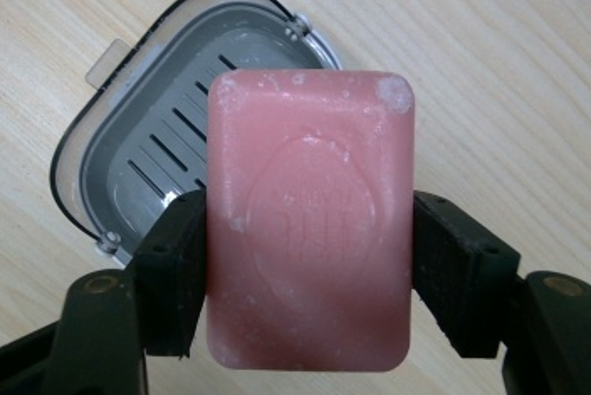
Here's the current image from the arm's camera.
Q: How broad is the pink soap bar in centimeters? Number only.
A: 4.9
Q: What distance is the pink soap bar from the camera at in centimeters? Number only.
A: 8.5
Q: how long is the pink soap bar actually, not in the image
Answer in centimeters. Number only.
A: 7.2
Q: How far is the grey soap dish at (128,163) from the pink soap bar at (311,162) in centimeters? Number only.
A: 12.1
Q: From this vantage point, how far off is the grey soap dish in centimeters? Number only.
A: 17.6
